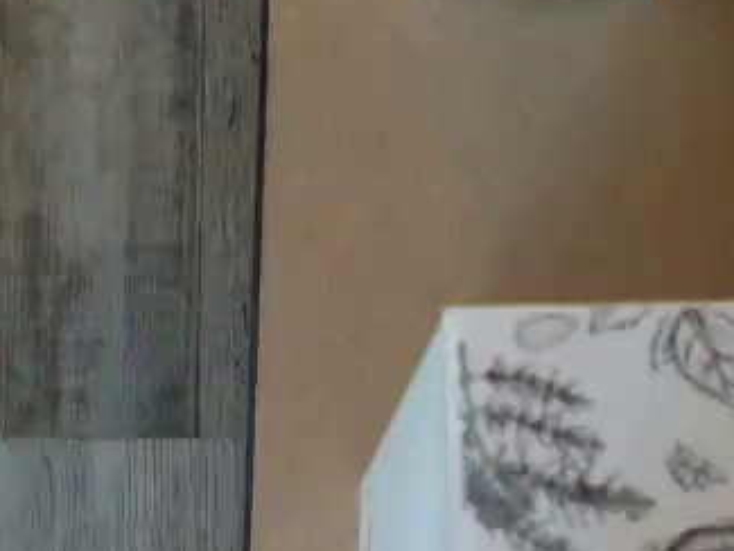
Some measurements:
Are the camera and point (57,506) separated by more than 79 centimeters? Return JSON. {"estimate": false}
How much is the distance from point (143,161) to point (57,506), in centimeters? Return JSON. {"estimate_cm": 9.9}
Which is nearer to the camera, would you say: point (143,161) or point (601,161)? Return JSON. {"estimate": "point (601,161)"}
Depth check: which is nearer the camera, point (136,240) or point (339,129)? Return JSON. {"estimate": "point (339,129)"}
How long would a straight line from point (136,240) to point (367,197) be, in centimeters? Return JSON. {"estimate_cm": 9.5}
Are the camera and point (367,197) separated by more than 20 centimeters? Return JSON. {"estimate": true}
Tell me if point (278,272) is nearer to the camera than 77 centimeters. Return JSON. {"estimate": true}
